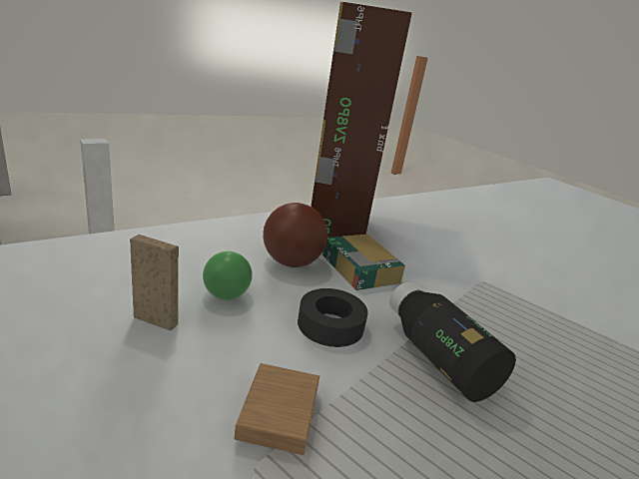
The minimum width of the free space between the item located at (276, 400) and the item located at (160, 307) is 8.4 cm.
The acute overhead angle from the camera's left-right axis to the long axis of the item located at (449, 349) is 63 deg.
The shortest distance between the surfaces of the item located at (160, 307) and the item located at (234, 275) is 3.6 cm.
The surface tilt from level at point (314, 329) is 90 deg.
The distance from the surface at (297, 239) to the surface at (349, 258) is 6.1 cm.
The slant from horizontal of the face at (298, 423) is 0 deg.
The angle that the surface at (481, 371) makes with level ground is 89 deg.
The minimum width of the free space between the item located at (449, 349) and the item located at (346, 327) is 2.2 cm.
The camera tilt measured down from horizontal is 25 deg.
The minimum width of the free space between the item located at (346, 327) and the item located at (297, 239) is 4.8 cm.
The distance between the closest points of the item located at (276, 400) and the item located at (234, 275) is 8.6 cm.
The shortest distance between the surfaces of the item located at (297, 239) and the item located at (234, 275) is 3.9 cm.
